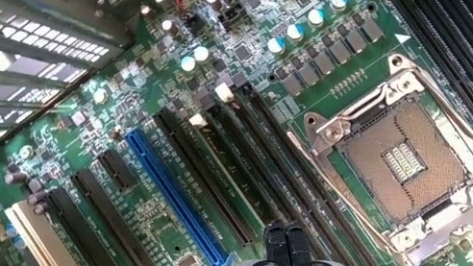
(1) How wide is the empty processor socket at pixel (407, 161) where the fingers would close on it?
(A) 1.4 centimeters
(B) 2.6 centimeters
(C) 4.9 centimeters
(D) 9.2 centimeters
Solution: (C)
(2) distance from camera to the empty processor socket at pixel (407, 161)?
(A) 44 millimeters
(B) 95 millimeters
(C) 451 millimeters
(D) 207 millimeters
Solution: (D)
